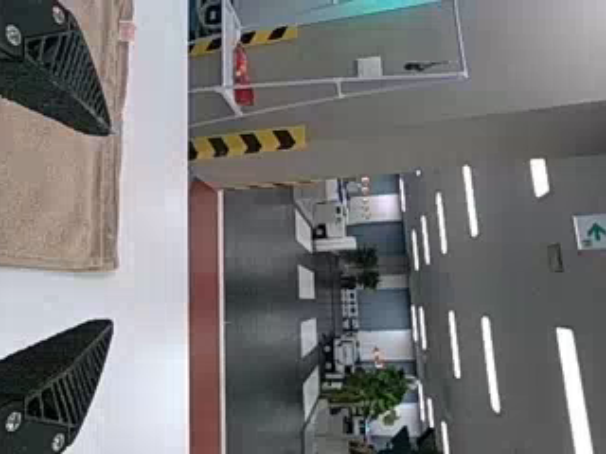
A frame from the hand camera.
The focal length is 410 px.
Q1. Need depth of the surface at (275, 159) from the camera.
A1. roughly 2.46 m

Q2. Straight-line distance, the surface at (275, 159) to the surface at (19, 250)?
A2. roughly 2.21 m

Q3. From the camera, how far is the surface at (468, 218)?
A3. roughly 6.63 m

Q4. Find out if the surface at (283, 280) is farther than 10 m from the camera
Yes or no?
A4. no

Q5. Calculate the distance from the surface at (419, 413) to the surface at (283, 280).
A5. roughly 9.99 m

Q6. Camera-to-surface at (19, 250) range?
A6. roughly 0.29 m

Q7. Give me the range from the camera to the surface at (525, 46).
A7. roughly 2.10 m

